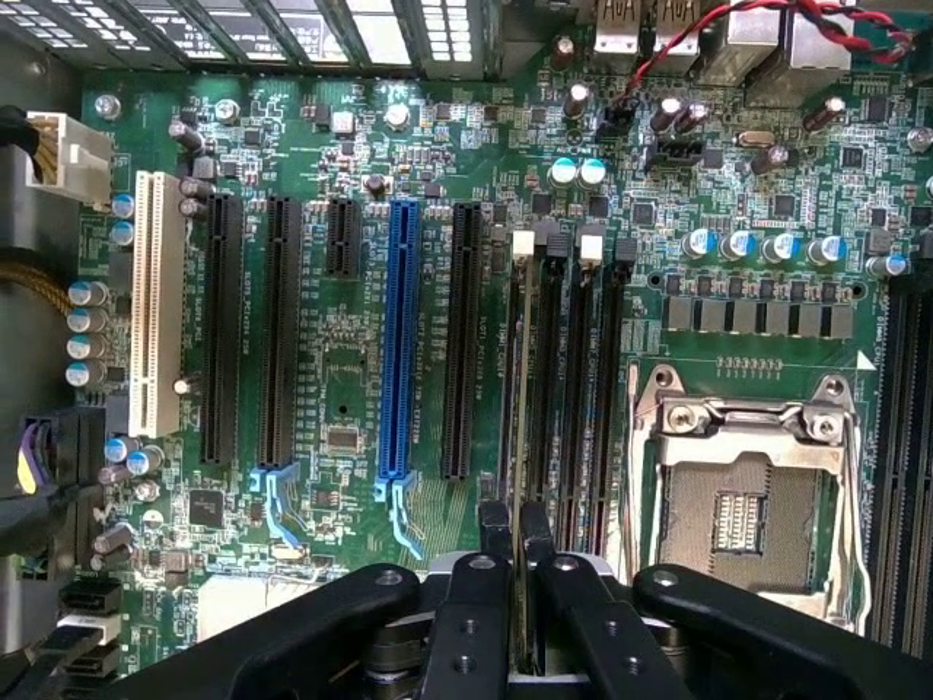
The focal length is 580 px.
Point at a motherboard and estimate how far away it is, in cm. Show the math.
Position in the image: (400, 302)
Edges: (76, 373), (886, 336)
Apparent size = √((886 - 76)² + (373 - 336)²) = 811 px
True size ≈ 26.9 cm
Distance = focal length · true size / apparent size = 580 · 26.9 / 811 = 19.2 cm
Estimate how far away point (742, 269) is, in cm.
18.7
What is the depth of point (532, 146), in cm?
19.0
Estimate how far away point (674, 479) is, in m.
0.189
